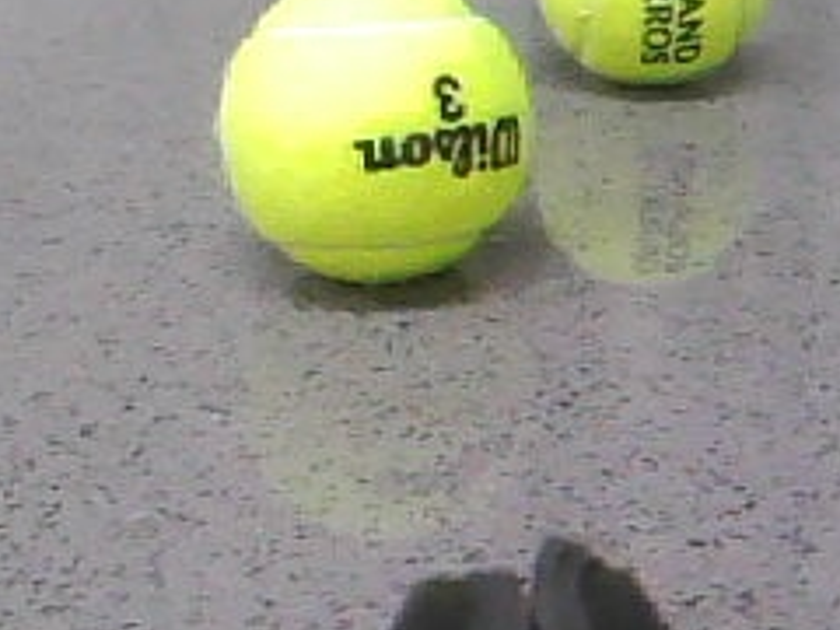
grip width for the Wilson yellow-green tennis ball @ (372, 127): 6.5 centimeters
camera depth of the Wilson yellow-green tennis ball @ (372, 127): 34.6 centimeters
